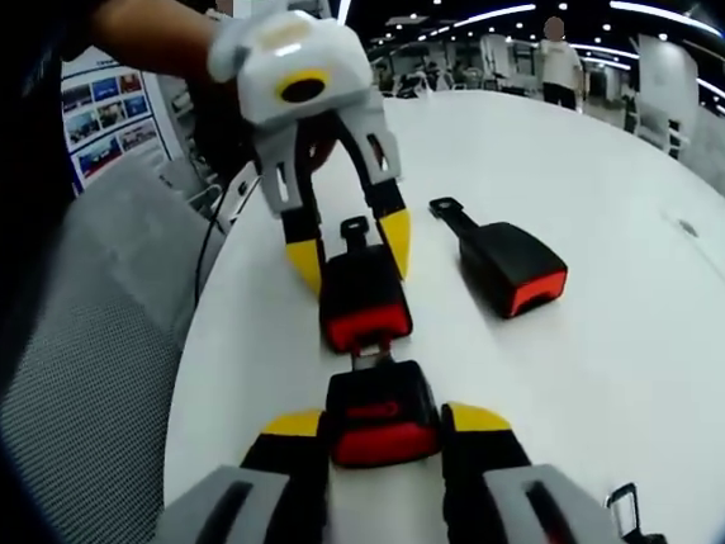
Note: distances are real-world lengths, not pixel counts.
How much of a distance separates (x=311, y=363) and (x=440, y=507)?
0.362 feet

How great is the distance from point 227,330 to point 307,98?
177 mm

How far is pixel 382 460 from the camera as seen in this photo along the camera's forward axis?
0.09 metres

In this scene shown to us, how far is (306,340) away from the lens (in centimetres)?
16.9

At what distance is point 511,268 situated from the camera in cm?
13.5

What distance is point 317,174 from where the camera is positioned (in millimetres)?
423

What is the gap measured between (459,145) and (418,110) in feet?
1.61

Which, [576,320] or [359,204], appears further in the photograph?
[359,204]

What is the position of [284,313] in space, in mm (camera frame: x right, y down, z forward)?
(-59, 31, 193)

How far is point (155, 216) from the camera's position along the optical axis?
236 millimetres

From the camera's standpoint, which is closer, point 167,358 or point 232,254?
point 167,358

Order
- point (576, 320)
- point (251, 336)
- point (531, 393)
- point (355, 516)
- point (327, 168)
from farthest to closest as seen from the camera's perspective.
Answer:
point (327, 168), point (251, 336), point (576, 320), point (531, 393), point (355, 516)

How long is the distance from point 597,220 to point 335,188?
1.066 ft

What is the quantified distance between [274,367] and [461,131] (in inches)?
21.78

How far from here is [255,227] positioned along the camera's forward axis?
12.73 inches

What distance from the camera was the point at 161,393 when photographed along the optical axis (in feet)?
0.53

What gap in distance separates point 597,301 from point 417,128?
21.71 inches

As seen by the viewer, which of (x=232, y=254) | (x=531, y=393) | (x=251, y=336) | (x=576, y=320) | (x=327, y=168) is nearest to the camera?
(x=531, y=393)

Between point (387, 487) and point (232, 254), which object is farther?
point (232, 254)

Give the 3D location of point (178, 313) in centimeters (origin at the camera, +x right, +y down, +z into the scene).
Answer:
(-18.8, 3.9, 22.3)

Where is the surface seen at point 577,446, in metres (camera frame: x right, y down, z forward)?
(0.103, 0.083, 0.075)

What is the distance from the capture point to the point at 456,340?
0.470ft

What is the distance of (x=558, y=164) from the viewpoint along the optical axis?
11.86 inches
